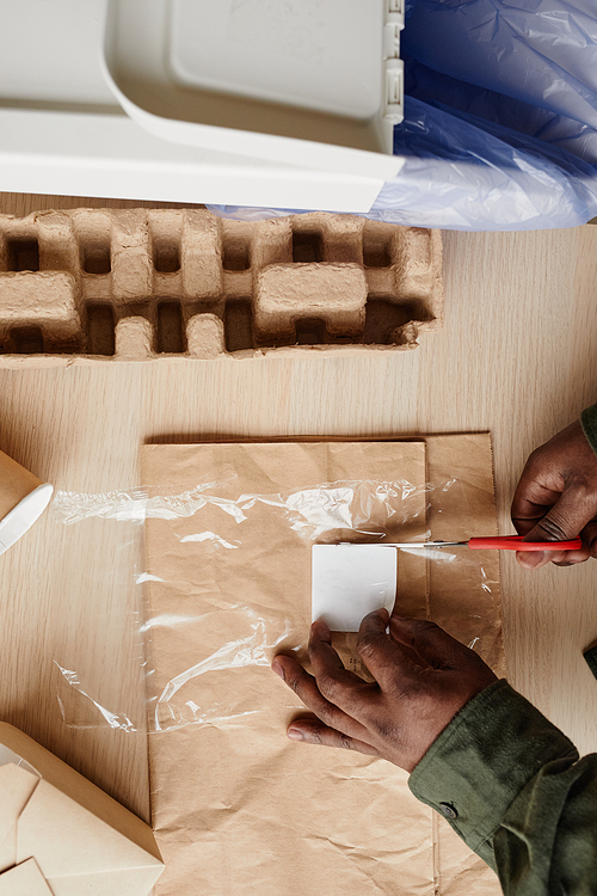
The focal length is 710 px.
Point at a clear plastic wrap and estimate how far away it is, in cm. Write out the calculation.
Pixel: (248, 587)
Edges: (55, 658), (478, 533)
Apparent size = sqrt((478 - 55)^2 + (658 - 533)^2) = 441 px
Physical size: about 32.6 cm
Depth = focal length * physical size / apparent size = 710 * 32.6 / 441 = 52.5 cm
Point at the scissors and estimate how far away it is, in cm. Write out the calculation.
Pixel: (500, 545)
Edges: (388, 542), (582, 545)
Apparent size = sqrt((582 - 388)^2 + (545 - 542)^2) = 194 px
Physical size: about 13.6 cm
Depth = focal length * physical size / apparent size = 710 * 13.6 / 194 = 49.8 cm
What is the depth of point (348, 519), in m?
0.532
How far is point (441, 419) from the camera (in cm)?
54.6
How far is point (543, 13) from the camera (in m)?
0.447
